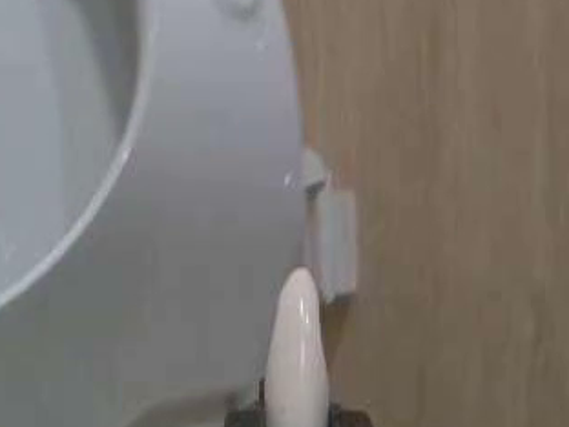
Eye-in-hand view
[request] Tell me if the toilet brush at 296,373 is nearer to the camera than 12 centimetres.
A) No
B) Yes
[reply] A
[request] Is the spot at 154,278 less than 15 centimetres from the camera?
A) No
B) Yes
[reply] A
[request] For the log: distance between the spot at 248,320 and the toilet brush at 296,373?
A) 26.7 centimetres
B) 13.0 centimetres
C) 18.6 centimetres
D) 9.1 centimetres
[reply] D
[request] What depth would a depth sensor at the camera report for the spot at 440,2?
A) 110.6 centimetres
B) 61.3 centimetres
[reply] B
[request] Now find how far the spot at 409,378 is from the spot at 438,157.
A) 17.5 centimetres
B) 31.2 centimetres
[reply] A
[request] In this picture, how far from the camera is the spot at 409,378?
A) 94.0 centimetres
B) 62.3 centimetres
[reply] B
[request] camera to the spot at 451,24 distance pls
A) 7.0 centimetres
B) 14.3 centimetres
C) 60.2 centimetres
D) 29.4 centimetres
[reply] C
